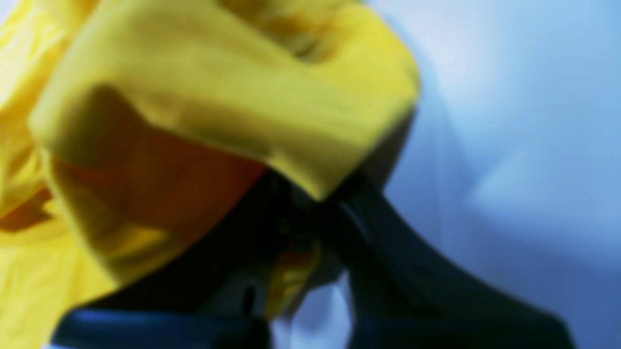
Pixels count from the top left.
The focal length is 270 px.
Question: The spot at (528, 245) is how far from the spot at (543, 114) (metres)? No need to be exact.
Answer: 0.05 meters

Question: The spot at (577, 135) is how far from the spot at (489, 67) (metres)? No need to be exact.
Answer: 0.04 meters

Question: The spot at (560, 25) is how far from the spot at (608, 301) (metres)? No need to be exact.
Answer: 0.10 meters

Question: Give me the depth of the spot at (608, 301). [metres] No need to be exact.
Answer: 0.09 meters

Question: What distance separates the spot at (596, 126) from the camera (metres)? No need to be exact.
Answer: 0.09 meters

Question: Looking at this photo, what's the depth of the spot at (489, 67) (metres)? No need to be exact.
Answer: 0.11 meters

Question: Find the distance between the spot at (560, 25) and the camera. [metres] No need to be exact.
Answer: 0.10 meters

Question: Camera distance of the spot at (577, 135) (metres)? No need to be exact.
Answer: 0.10 meters

